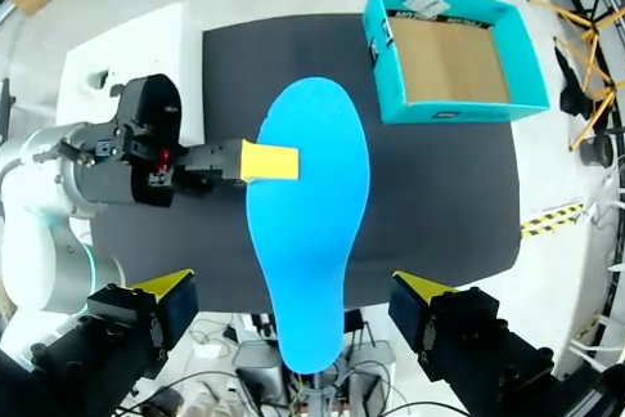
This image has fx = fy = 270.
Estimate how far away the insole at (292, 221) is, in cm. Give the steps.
Real size ≈ 7.7 cm
Edges: (247, 214), (356, 233)
Apparent size = √((356 - 247)² + (233 - 214)²) = 111 px
Distance from the camera = focal length · real size / apparent size = 270 · 7.7 / 111 = 18.7 cm
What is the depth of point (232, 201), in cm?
59.4
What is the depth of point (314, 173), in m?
0.184
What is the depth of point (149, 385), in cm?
138.9
